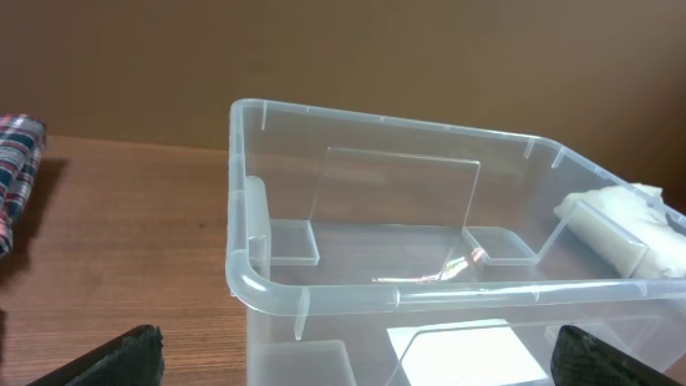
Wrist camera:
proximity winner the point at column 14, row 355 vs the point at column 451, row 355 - the point at column 451, row 355
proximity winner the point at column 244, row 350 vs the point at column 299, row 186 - the point at column 244, row 350
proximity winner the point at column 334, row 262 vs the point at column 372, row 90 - the point at column 334, row 262
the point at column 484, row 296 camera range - 7.2 in
